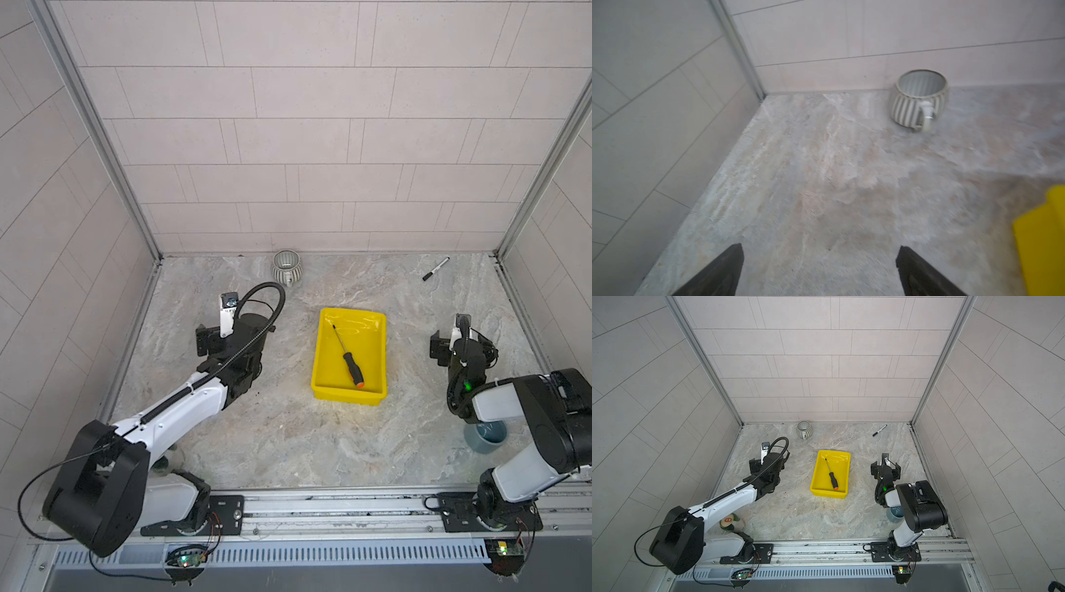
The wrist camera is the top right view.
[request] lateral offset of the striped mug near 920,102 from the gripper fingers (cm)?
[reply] It's 16.6 cm to the right.
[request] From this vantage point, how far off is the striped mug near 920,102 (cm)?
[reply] Its depth is about 27.7 cm.
